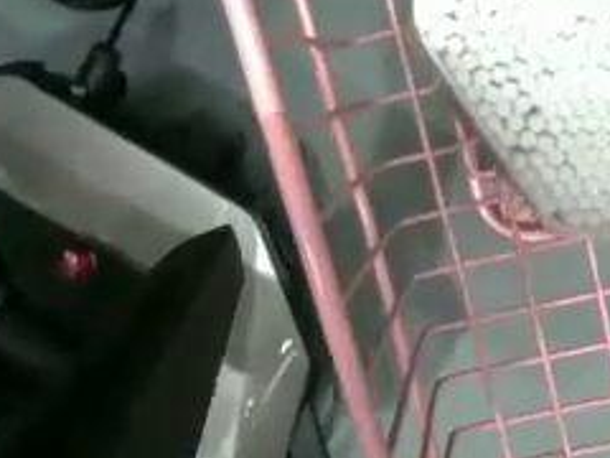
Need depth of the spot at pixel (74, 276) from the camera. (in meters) Estimated at 0.777 m.
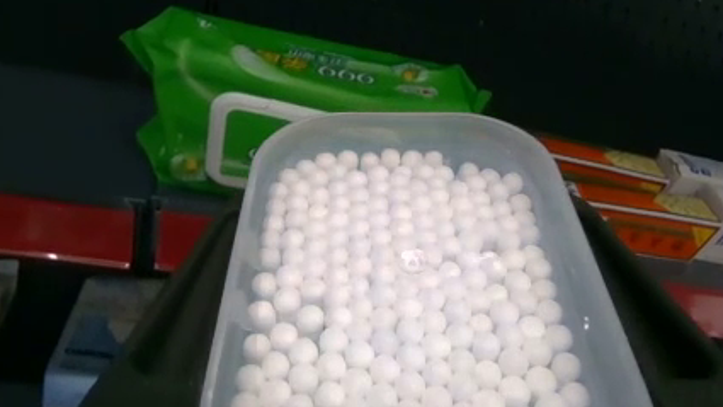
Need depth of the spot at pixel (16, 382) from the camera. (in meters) Estimated at 0.656 m.
